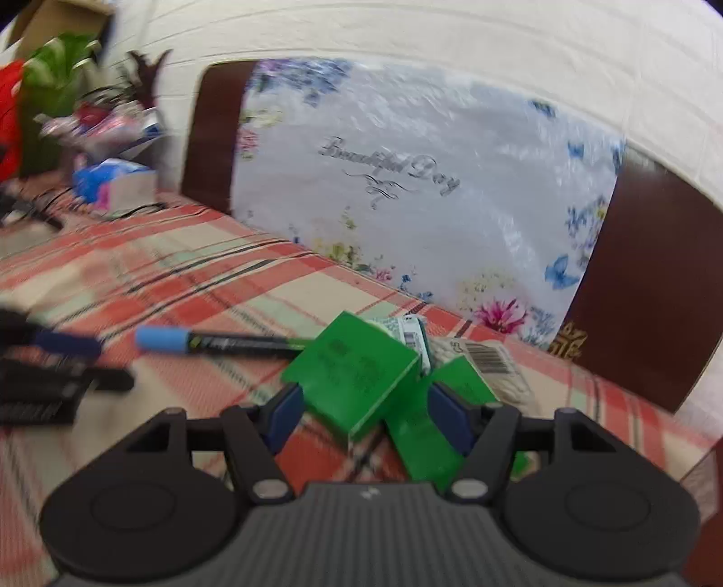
(1) What is the distance between the camera and pixel (544,393) in m? A rough figure will do.
Solution: 0.25
(2) Estimate how far from the lens pixel (543,338) is. (Unit: m) A rough figure will do.
Solution: 0.33
(3) Checking: how far is pixel (605,304) from my camera right now in m? A rough figure will do.
Solution: 0.28
(4) In this picture, how far from the camera is pixel (206,113) in m? A rough figure will do.
Solution: 0.44
(5) Depth estimate for pixel (494,216), please. (Unit: m) A rough figure will do.
Solution: 0.31
